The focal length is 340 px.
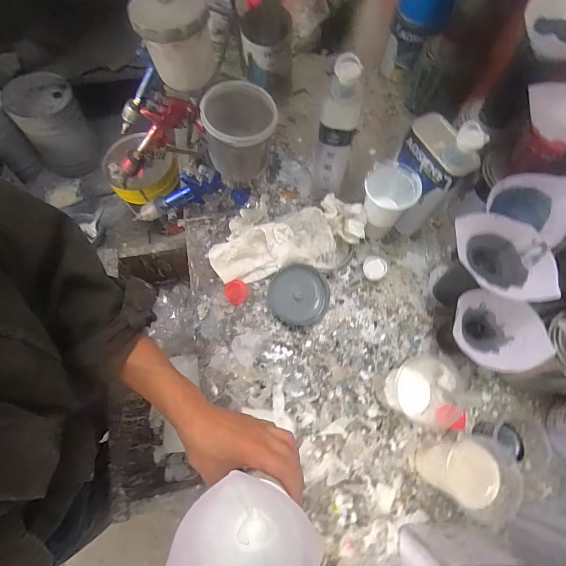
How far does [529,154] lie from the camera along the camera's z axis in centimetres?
48.6

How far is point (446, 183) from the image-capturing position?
1.659 ft

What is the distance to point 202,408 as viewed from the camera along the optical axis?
373mm

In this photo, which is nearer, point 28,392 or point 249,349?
point 28,392

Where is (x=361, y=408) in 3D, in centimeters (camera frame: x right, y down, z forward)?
(12.4, 19.8, 53.4)

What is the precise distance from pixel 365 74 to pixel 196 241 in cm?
57.7

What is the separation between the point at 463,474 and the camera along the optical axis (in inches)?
16.95

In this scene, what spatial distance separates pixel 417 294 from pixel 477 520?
0.34 m

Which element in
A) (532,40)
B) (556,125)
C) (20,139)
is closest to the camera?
(532,40)

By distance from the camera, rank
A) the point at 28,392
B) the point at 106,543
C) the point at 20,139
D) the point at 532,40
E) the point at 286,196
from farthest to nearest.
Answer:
the point at 20,139 → the point at 106,543 → the point at 286,196 → the point at 532,40 → the point at 28,392

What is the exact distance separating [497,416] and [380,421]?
183 millimetres

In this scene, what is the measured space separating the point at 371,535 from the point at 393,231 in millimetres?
501

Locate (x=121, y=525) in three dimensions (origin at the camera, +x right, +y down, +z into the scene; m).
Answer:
(-0.558, 0.840, 1.173)

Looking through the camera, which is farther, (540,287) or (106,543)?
(106,543)

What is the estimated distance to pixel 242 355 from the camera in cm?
55.8

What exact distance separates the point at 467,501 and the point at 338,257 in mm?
400

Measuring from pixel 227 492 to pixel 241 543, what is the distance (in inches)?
2.44

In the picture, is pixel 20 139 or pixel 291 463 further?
pixel 20 139

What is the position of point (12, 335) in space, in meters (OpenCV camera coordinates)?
(-0.205, 0.040, 0.257)

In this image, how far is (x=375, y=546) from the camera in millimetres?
473

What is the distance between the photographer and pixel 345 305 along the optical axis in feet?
1.94

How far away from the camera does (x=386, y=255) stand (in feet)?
2.07

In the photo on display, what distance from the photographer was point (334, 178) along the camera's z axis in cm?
61.7
